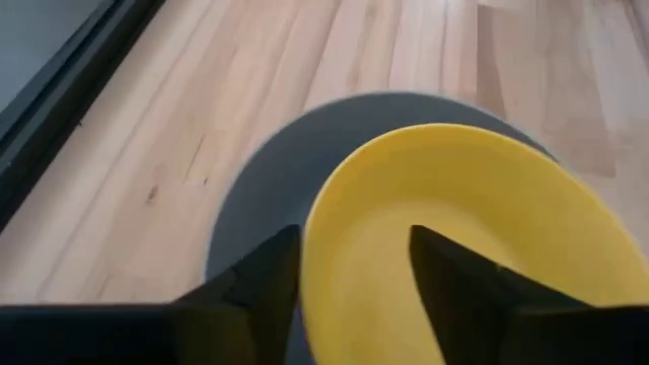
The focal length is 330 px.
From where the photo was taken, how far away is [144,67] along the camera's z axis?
24.7 centimetres

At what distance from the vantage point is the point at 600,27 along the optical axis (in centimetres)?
31.5

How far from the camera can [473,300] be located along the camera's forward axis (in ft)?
0.226

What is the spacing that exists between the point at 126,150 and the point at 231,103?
77mm

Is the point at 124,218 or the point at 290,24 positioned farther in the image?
the point at 290,24

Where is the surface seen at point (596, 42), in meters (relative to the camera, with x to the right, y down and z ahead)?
(0.254, -0.137, 0.306)

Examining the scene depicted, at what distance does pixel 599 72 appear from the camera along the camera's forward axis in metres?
0.289

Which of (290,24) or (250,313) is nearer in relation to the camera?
(250,313)

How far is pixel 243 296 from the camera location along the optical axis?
0.203ft

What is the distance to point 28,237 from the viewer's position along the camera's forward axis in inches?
7.42

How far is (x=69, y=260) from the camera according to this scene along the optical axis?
18.6 centimetres

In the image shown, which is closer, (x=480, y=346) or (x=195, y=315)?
(x=195, y=315)

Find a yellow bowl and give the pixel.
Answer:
(477, 233)

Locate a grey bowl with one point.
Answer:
(263,193)

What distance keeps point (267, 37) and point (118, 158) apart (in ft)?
0.486

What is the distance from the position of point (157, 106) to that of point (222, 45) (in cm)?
7.4

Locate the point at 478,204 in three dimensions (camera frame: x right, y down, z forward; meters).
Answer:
(0.060, 0.007, 0.130)

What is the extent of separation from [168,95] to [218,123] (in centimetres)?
4.5

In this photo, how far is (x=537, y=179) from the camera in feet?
0.395
